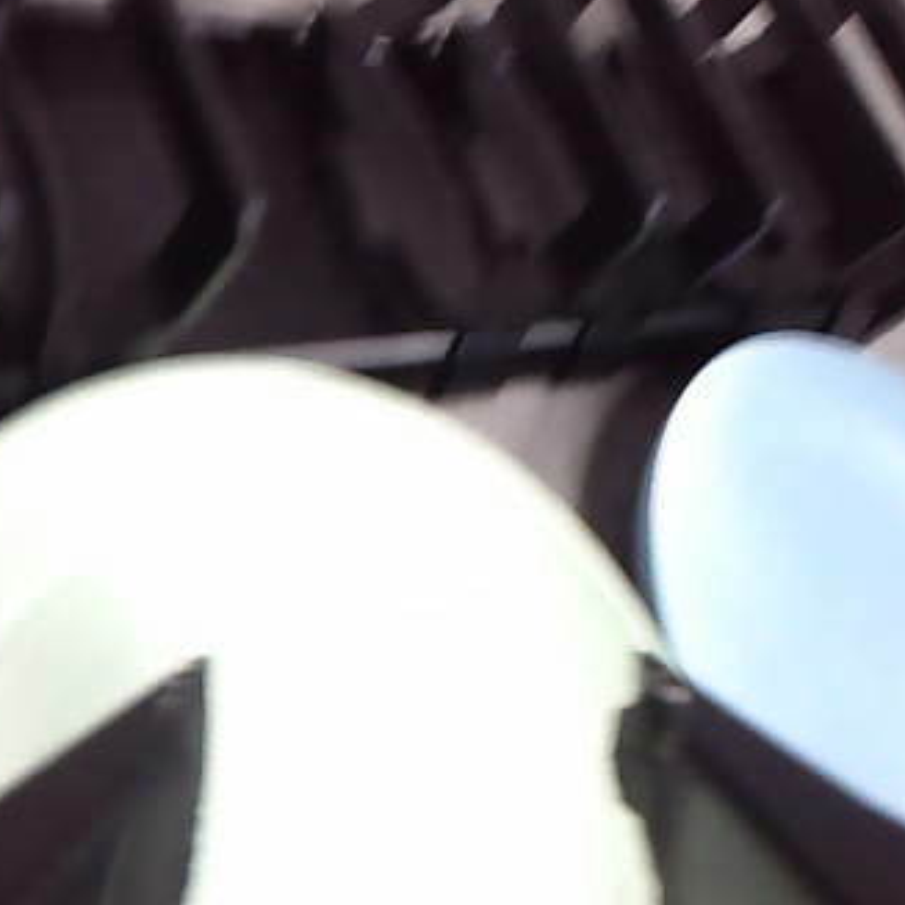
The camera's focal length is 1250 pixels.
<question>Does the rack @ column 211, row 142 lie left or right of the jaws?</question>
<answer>left</answer>
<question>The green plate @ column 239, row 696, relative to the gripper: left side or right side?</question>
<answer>left</answer>
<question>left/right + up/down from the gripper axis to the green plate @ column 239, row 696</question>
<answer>4.0 centimeters to the left; 7.7 centimeters down</answer>
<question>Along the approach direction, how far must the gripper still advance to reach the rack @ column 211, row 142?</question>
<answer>about 12.8 centimeters</answer>
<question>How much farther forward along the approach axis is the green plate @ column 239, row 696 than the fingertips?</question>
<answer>about 12.4 centimeters</answer>
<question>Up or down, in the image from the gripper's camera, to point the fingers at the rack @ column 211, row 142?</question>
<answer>up</answer>
